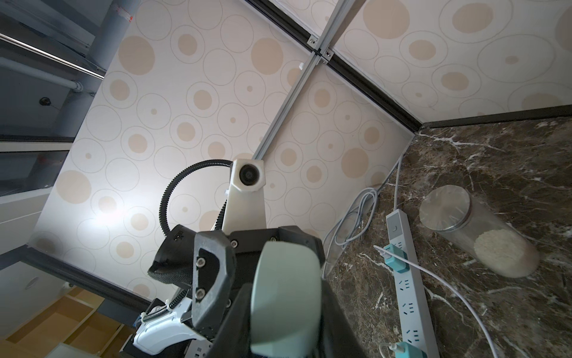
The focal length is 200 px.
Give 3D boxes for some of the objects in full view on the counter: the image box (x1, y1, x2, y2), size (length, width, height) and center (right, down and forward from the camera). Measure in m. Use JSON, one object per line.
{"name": "clear glass jar", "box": [419, 185, 540, 278], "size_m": [0.064, 0.054, 0.156], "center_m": [0.290, 0.078, 0.299]}

